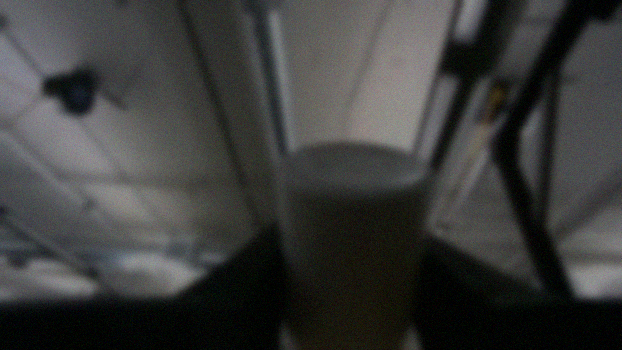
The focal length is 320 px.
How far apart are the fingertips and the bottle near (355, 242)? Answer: 1.6 in
